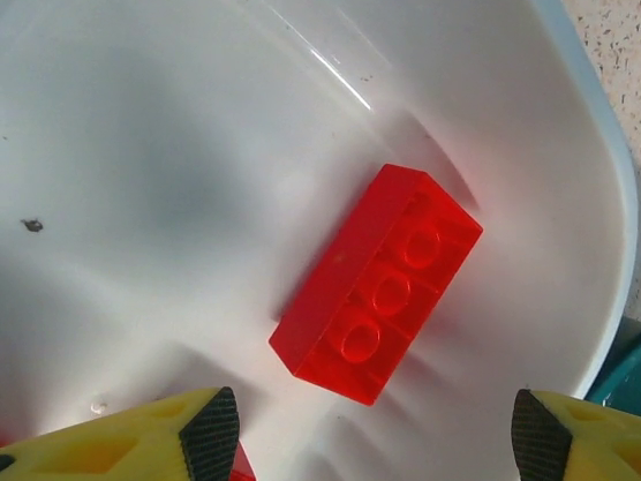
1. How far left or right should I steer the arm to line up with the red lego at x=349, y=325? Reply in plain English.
0.3 inches to the left.
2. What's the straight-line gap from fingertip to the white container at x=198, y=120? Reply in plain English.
3.2 inches away.
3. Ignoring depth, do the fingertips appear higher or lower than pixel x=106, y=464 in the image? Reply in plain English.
The fingertips are higher in the image.
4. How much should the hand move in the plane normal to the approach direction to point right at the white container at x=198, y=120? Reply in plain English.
The gripper should go 1.7 inches to the left and 2.0 inches up.
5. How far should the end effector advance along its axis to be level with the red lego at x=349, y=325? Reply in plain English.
Estimated 1.2 inches.
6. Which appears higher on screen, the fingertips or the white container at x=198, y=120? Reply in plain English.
In the photo, the white container at x=198, y=120 appears higher than the fingertips.
